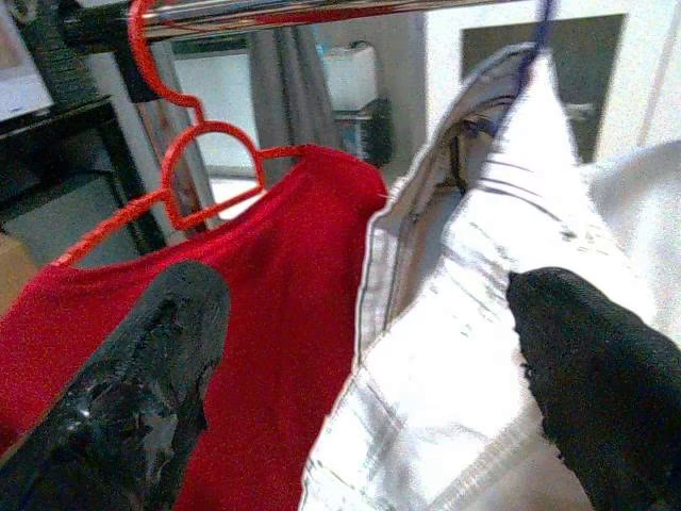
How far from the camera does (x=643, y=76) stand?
653 mm

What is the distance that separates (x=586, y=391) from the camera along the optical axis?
0.075 metres

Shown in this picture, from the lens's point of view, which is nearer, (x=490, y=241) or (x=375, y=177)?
(x=490, y=241)

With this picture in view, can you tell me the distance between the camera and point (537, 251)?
0.129m

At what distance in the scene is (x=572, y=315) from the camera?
0.261ft

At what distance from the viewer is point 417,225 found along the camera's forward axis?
0.278 metres

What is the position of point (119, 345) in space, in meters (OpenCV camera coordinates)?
(-0.035, 0.016, 0.068)

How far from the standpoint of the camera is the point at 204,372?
0.085 metres

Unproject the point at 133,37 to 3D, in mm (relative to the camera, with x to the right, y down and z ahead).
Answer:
(-119, -121, 247)

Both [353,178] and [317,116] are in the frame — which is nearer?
[353,178]

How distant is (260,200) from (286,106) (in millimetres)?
888

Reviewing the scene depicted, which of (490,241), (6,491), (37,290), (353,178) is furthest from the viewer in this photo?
(353,178)

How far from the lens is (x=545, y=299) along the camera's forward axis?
8.8cm

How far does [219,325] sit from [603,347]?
7.4 centimetres

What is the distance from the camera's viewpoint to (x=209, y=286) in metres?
0.088

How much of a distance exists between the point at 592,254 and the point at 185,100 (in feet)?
0.869

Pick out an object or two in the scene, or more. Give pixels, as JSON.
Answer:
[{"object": "red hanger", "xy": [190, 161]}]

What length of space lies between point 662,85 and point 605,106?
7.6 centimetres
